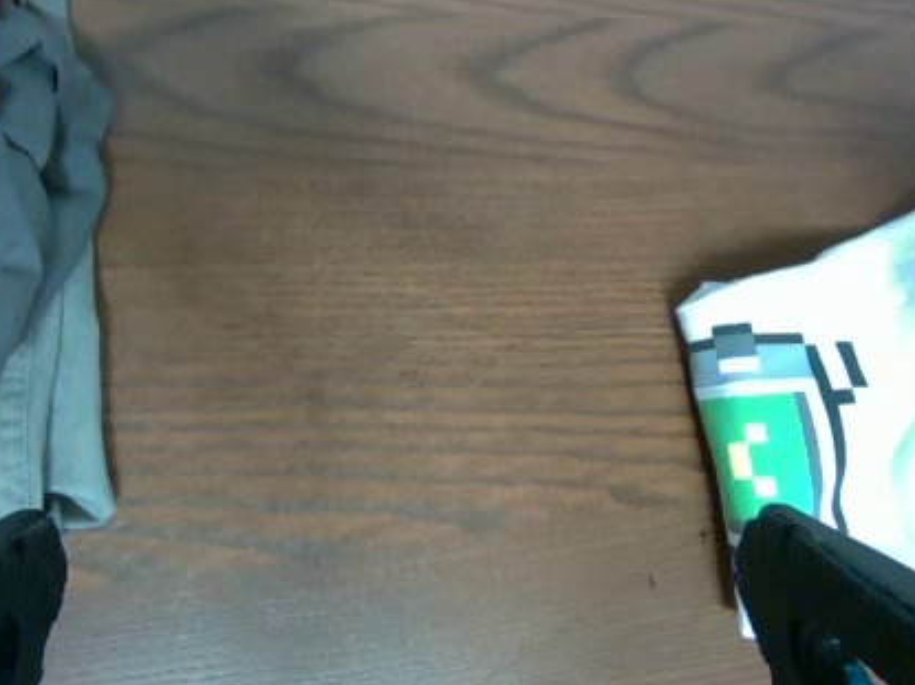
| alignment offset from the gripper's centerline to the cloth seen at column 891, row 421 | right: 9.6 inches; down: 5.6 inches |
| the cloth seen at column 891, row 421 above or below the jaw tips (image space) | above |
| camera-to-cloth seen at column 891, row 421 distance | 13.9 inches |
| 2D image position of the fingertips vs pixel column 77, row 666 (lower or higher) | higher |
